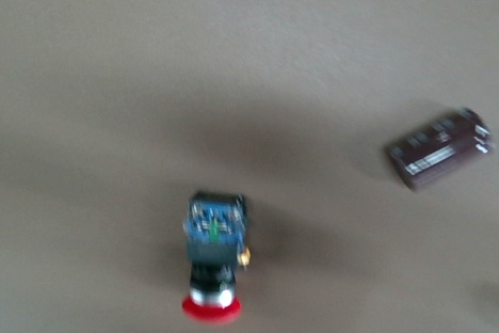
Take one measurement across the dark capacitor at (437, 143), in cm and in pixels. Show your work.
Physical span ≈ 3.2 cm
Edge pixels: (426, 123), (452, 171)
Span in the image = sqrt((452 - 426)^2 + (171 - 123)^2) = 55 px
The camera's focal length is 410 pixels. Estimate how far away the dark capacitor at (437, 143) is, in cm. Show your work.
Depth = focal length * physical span / span in the image = 410 * 3.2 / 55 = 23.9 cm
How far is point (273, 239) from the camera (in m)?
0.28
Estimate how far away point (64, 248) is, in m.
0.28
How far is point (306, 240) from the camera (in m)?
0.28
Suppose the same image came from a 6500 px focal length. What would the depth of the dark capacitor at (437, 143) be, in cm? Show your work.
Depth = focal length * physical span / span in the image = 6500 * 3.2 / 55 = 378.2 cm
